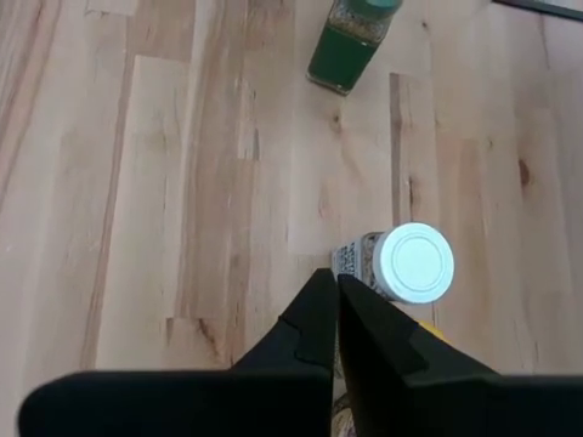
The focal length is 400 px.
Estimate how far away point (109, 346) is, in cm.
27.4
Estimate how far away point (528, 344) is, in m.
0.34
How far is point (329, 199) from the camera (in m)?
0.33
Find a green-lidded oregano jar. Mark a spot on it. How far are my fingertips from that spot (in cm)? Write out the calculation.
Where the fingertips would meet: pixel (337, 289), depth ≈ 10.9 cm
Green-lidded oregano jar: pixel (361, 17), depth ≈ 26.1 cm
Forward = object depth - fingertip depth = 26.1 - 10.9 = 15.2 cm
Right of the fingertips ≈ 3.1 cm
Down from the fingertips ≈ -15.5 cm
Total distance = √(forward² + right² + down²) = √(15.2² + 3.1² + (-15.5)²) = 21.9 cm
